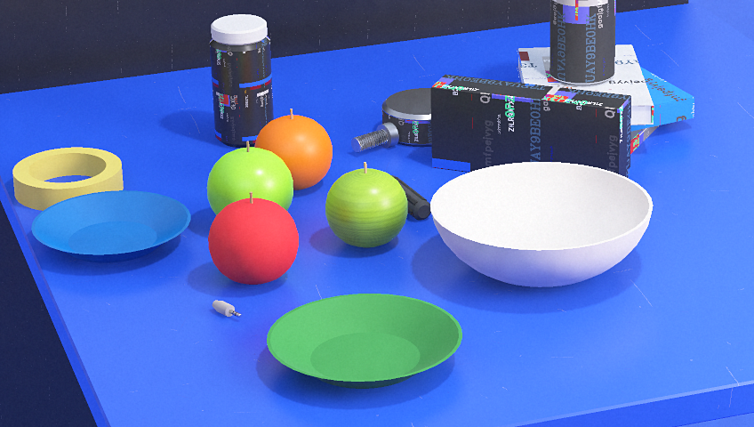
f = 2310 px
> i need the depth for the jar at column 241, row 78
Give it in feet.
7.6 feet.
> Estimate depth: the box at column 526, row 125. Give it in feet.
7.3 feet.
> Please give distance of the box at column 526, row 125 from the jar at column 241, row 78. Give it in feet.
1.0 feet.
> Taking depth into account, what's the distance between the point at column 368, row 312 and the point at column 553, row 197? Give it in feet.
0.9 feet.
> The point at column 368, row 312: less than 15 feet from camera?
Yes.
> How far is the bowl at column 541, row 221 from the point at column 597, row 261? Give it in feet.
0.5 feet.
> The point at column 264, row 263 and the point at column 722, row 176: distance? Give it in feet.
1.6 feet.
